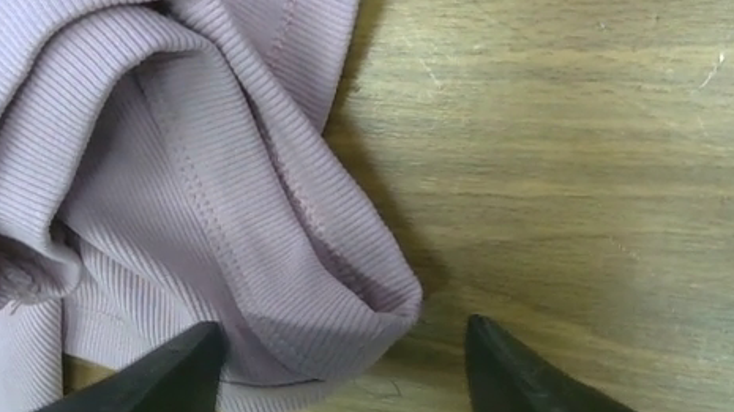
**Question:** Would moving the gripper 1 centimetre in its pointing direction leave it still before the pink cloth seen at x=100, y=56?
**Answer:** yes

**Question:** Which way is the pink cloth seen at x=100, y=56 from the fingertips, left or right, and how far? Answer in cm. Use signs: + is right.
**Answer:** -4.9

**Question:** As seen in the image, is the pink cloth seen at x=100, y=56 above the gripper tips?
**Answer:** yes

